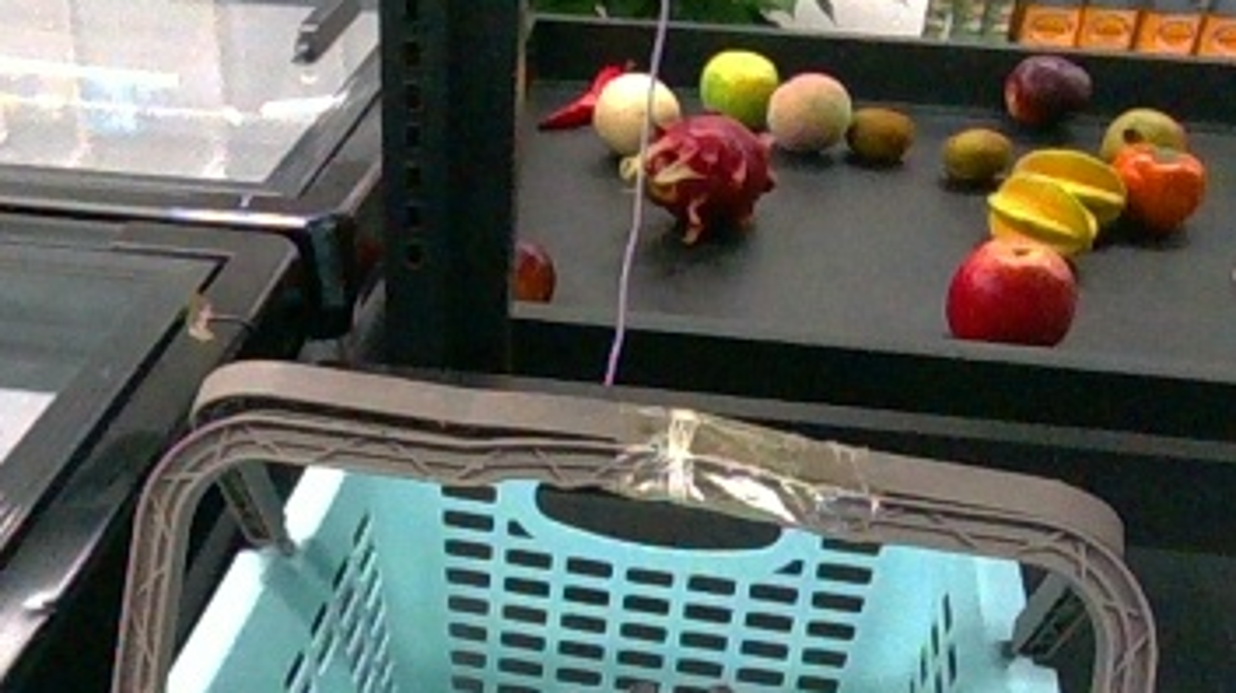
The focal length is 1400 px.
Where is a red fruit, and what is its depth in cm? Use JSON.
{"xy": [1010, 295], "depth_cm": 106.7}
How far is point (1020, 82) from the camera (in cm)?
150.8
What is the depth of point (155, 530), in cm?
40.4
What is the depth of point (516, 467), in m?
0.39
